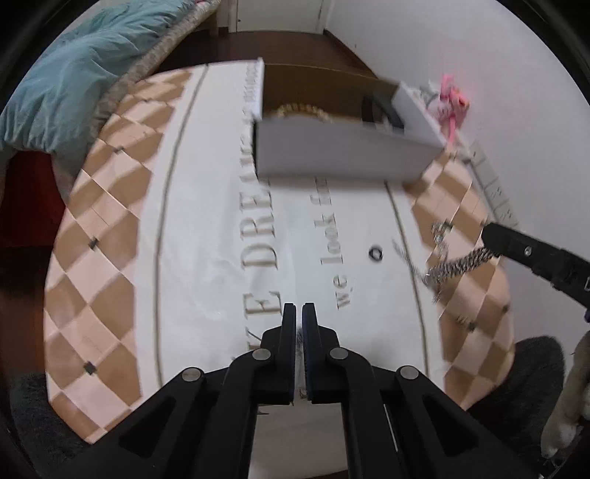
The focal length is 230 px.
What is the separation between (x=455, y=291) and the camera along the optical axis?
194 mm

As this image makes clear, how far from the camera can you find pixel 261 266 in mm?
175

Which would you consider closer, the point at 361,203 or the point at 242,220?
the point at 242,220

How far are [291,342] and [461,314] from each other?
0.668 ft

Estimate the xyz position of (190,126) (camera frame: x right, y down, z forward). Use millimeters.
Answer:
(-126, -148, 218)

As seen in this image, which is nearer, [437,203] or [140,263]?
[140,263]

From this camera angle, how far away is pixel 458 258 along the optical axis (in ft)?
0.683

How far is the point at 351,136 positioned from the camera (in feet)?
0.531

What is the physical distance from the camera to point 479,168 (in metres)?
0.601

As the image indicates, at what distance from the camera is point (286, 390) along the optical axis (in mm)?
64

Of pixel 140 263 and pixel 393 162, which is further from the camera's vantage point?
pixel 393 162

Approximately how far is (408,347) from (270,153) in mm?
204

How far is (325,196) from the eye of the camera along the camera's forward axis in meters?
0.207

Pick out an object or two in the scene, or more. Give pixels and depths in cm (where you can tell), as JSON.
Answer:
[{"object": "gold beaded bracelet", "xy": [305, 109]}, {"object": "small dark ring", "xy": [375, 253]}, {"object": "silver chain", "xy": [457, 263]}, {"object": "dark band", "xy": [384, 109]}, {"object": "white lettered cloth", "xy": [221, 239], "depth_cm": 17.7}, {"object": "white cardboard box", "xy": [343, 154], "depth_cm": 18.4}]

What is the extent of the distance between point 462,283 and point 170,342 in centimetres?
28.6

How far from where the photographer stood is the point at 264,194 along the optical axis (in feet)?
0.648

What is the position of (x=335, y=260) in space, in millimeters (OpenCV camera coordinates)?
(31, 8, 186)

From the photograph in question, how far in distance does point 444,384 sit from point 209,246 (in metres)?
0.254
